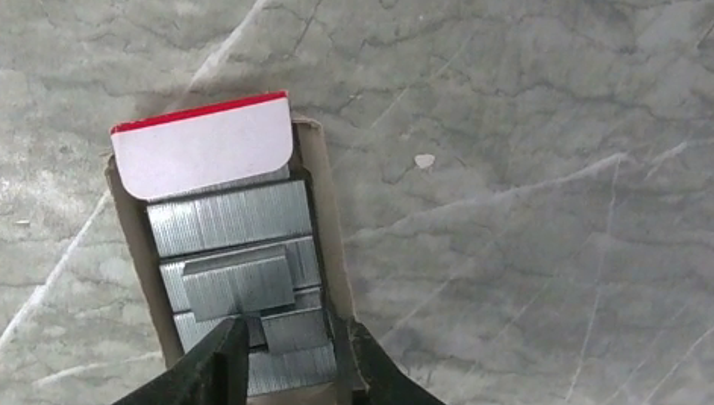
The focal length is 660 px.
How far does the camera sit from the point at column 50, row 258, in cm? roughly 14.5cm
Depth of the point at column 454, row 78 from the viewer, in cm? roughly 14.4cm
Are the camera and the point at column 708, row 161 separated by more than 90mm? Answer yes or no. yes
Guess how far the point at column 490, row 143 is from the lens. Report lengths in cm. roughly 15.1cm
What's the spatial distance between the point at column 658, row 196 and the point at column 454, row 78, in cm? roughly 6.0cm
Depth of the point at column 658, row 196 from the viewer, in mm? roughly 162mm
